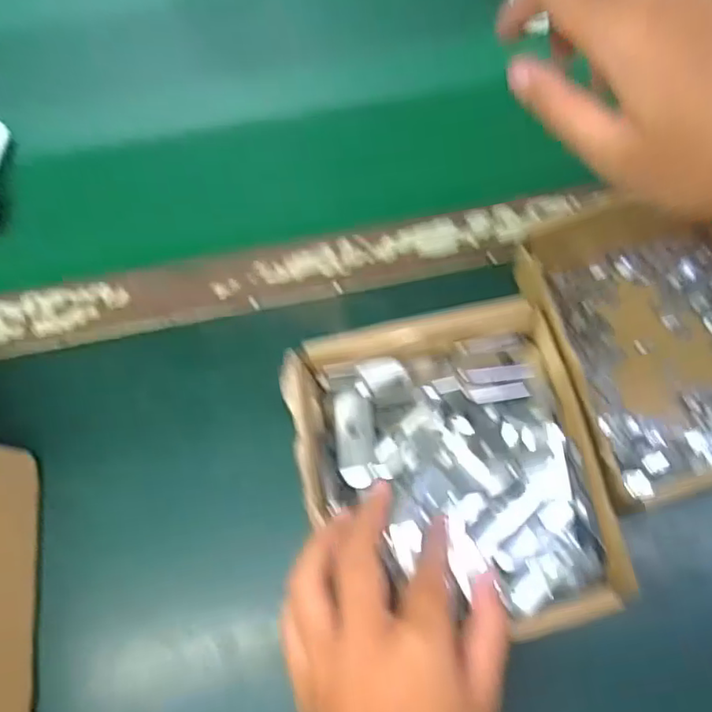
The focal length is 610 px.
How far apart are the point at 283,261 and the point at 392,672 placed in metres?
0.273

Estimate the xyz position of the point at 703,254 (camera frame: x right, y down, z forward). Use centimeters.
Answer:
(22.6, -6.5, 37.3)

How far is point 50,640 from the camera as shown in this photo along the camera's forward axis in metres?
0.348

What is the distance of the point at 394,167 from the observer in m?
1.081

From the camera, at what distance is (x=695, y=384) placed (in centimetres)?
33.8

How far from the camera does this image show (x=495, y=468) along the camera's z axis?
31.9 centimetres

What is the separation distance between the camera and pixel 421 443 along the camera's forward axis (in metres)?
0.332

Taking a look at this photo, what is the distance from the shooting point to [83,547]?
1.209 feet

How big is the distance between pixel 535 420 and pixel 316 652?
6.58 inches

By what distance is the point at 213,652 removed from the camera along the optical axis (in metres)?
0.332

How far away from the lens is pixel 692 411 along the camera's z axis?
33.2 cm

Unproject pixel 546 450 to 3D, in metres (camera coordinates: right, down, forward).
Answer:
(0.106, 0.053, 0.320)

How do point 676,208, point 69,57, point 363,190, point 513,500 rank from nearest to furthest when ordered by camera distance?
point 676,208, point 513,500, point 69,57, point 363,190

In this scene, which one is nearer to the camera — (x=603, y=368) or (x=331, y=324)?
(x=603, y=368)

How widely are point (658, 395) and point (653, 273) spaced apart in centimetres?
8.4

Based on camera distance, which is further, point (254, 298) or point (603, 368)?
point (254, 298)

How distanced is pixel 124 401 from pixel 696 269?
36.4cm

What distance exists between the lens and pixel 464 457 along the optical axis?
1.059 feet

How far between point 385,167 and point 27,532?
848 millimetres

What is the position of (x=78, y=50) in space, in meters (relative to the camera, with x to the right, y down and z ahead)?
(-0.308, -0.347, 0.867)

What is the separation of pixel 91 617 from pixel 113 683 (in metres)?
0.038

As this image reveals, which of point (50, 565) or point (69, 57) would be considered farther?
point (69, 57)

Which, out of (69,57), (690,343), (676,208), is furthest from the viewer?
(69,57)
